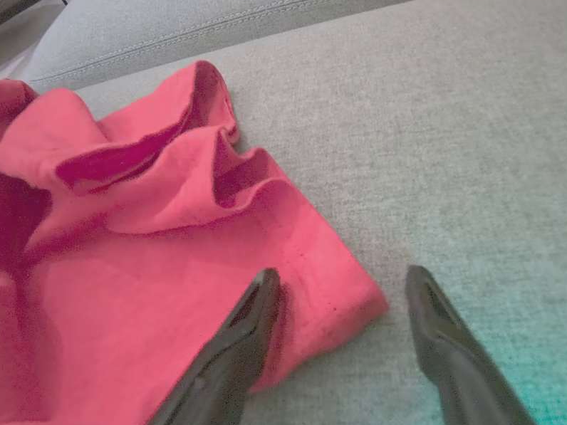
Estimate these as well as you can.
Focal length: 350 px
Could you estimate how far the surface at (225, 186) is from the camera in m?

0.134m

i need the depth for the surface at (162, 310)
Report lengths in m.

0.116m

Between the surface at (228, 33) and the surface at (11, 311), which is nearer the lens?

the surface at (11, 311)

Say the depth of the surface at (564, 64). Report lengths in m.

0.137m

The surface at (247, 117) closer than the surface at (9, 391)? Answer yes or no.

no

